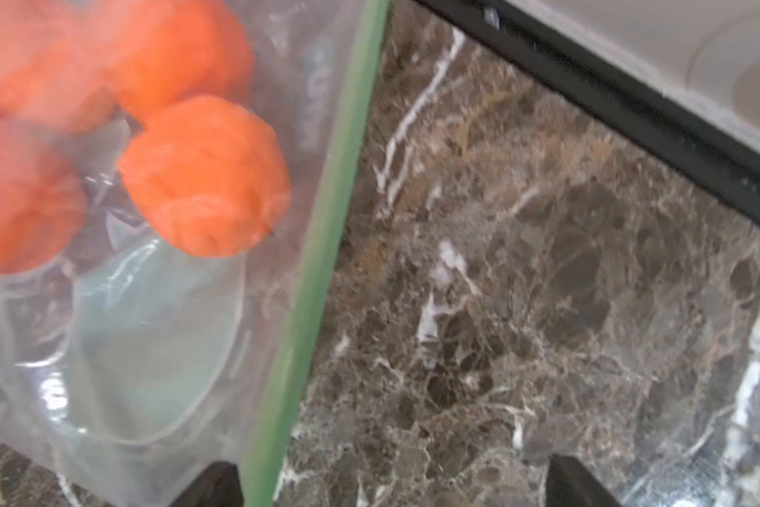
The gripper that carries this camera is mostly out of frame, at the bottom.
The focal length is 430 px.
in gripper-cam coordinates, is the orange @ x=202, y=168 an up move or a down move?
(A) up
(B) down
A
Give me the side offset to the orange @ x=202, y=168, measured from the fingertips.
(A) right: 8.0 centimeters
(B) left: 8.0 centimeters
B
Please tell me the depth of the orange @ x=202, y=168 as seen from the camera.
(A) 9.0 centimeters
(B) 33.6 centimeters
(C) 17.4 centimeters
(D) 64.8 centimeters
C
